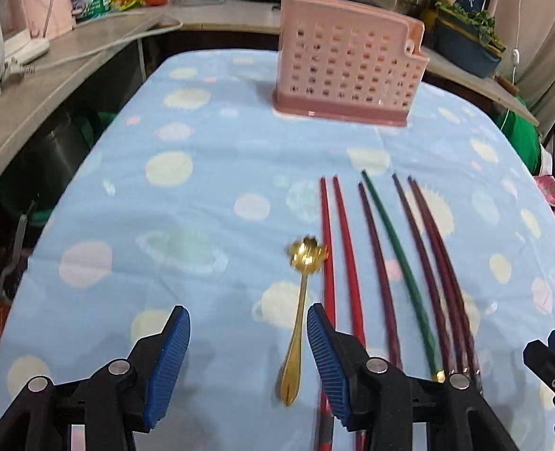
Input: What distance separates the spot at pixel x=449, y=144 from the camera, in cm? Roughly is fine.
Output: About 35 cm
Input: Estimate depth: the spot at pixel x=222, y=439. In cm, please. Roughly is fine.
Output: About 13 cm
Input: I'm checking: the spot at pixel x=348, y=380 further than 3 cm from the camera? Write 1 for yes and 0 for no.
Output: 1
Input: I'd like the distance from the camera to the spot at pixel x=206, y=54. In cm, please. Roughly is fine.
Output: About 45 cm
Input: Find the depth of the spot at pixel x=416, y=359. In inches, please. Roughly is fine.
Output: About 7 in
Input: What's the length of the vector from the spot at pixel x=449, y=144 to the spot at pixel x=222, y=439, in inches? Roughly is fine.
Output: About 17 in
